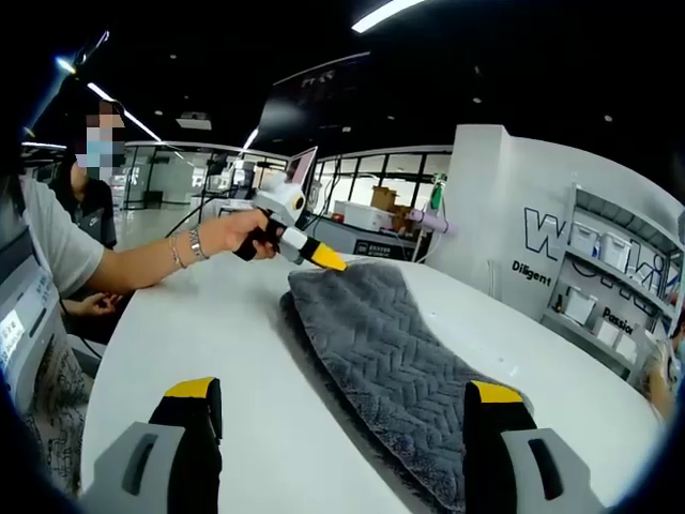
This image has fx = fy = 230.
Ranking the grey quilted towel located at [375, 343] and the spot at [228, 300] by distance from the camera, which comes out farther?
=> The spot at [228, 300]
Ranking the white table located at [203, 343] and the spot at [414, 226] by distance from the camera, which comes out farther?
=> The spot at [414, 226]
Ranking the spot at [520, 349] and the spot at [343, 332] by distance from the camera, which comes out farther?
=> The spot at [520, 349]
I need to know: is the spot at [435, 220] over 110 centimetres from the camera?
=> Yes
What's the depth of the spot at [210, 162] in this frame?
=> 252 centimetres
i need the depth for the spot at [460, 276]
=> 234 centimetres
